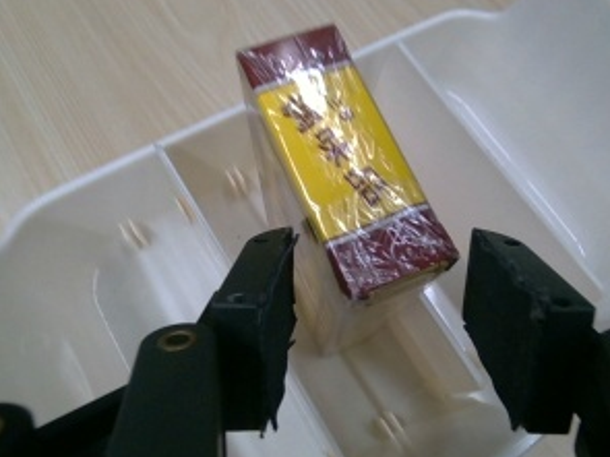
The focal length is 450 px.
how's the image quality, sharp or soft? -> It's a bit soft and grainy, with some glare on the shiny surfaces.
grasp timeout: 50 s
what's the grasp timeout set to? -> 50 s
Which is farther away in this picture, the wrapped yellow box at column 344, row 168 or the spot at pixel column 108, row 300? -> spot at pixel column 108, row 300
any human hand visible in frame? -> No, there's no human hand in view.
How far into the scene is the spot at pixel column 255, row 110, counting from the camera in inches? Number only. -> 3.8
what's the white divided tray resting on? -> It's resting on a light wood-grain surface.
The spot at pixel column 185, row 352 is how far from the camera in inches? Number only. -> 2.6
